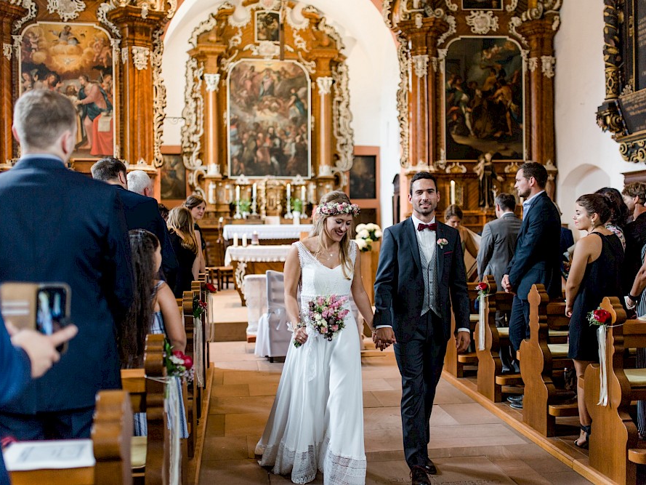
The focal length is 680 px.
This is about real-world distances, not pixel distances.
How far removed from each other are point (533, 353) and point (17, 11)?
10.8 meters

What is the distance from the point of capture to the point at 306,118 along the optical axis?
1844 cm

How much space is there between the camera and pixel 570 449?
4.76m

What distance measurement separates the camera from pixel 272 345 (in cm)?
822

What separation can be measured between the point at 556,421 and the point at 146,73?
9853mm

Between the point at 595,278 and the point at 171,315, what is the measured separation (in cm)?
295

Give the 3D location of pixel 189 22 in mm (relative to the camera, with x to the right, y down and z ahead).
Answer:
(-3459, -5678, 17579)

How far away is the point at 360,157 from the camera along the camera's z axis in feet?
61.5

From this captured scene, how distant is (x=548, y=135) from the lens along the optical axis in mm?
12720

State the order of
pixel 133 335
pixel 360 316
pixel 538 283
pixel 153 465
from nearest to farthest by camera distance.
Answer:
pixel 153 465, pixel 133 335, pixel 538 283, pixel 360 316

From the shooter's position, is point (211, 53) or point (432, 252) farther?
point (211, 53)

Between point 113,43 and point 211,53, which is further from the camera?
point 211,53

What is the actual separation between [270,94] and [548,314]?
45.2ft

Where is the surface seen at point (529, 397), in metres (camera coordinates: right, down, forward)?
(1.65, 1.23, 5.39)

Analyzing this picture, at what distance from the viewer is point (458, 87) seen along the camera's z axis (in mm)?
12922

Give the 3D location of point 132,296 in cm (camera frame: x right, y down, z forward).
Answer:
(-71, 20, 253)

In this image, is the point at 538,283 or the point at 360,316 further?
the point at 360,316

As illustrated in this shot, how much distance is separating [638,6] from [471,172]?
418 cm

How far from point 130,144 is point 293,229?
4021 millimetres

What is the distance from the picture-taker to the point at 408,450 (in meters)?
4.25

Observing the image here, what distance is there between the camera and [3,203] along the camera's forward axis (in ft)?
7.32

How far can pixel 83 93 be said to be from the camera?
1250 centimetres

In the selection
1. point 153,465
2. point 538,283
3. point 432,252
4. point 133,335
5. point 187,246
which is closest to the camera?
point 153,465
